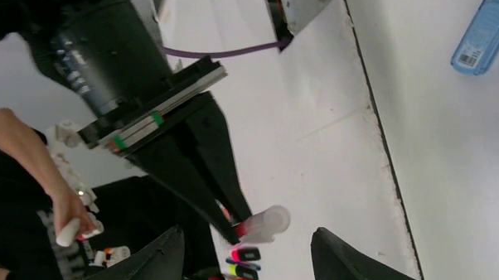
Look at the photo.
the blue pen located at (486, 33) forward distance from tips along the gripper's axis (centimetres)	15.4
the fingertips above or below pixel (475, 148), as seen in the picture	below
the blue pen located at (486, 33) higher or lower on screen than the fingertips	higher
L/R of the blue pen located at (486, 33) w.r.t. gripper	right
